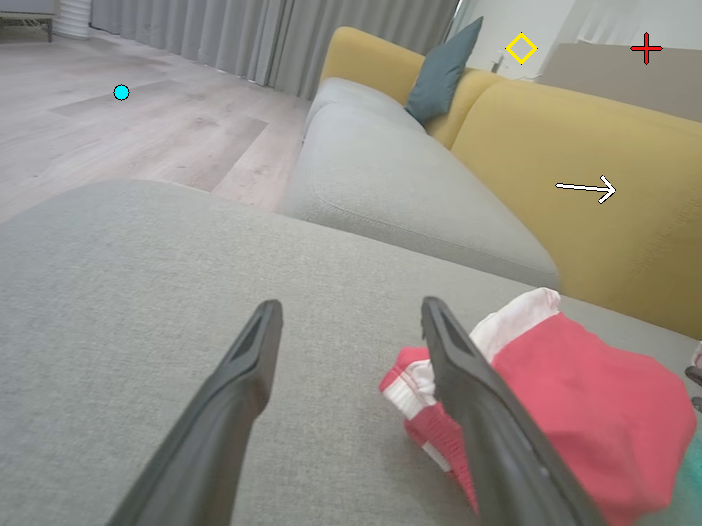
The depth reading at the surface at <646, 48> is 113 centimeters.
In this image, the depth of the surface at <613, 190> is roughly 71 centimeters.
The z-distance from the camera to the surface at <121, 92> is 183 centimeters.
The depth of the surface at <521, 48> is 189 centimeters.
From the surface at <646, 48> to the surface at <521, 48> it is 88 centimeters.
